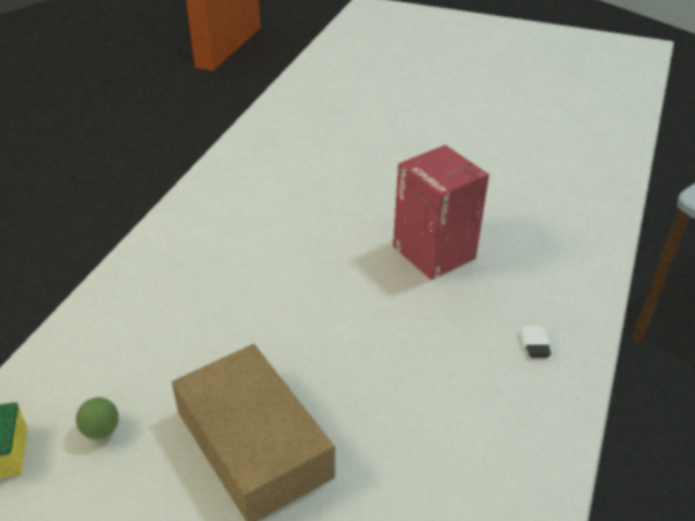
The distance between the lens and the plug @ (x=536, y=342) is 812 millimetres.
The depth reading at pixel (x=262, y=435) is 670 millimetres.
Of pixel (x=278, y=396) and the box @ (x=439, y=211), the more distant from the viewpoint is the box @ (x=439, y=211).
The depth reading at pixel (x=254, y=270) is 907 millimetres.
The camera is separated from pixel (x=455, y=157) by 871 millimetres.
